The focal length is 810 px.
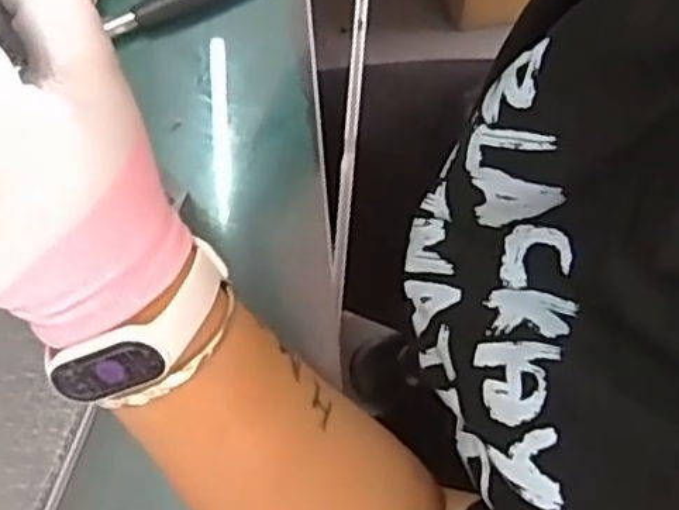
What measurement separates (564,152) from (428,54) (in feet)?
3.336

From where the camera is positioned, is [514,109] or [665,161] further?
[514,109]

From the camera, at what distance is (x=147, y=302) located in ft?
0.949

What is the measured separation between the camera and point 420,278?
0.374 meters

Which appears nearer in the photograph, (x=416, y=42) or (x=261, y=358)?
(x=261, y=358)

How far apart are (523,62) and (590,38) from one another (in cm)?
3.9

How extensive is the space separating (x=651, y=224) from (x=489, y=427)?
0.329 ft

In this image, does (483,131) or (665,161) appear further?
(483,131)

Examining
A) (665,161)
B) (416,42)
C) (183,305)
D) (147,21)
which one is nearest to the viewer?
(665,161)

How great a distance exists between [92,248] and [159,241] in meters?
0.026

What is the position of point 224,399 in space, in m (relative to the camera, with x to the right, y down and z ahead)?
(-0.043, 0.054, 0.320)

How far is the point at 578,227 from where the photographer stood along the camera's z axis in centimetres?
31.7

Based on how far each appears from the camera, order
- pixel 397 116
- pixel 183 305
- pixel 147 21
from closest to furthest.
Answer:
pixel 183 305, pixel 147 21, pixel 397 116

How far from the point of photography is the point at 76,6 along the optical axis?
0.257 meters

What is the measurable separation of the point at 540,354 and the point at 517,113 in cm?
9.1

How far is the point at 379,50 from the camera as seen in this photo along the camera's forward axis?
1.258m

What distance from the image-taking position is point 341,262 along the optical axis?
25.23 inches

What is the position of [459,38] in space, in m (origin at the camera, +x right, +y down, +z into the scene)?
(0.198, -0.354, 1.295)

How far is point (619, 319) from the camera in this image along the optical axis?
0.958 feet

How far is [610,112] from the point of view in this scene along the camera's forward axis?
27.6 cm

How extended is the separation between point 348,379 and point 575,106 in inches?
35.44

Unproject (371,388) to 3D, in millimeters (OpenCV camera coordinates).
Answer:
(45, 181, 1146)

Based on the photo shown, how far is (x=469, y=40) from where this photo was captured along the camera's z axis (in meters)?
1.280
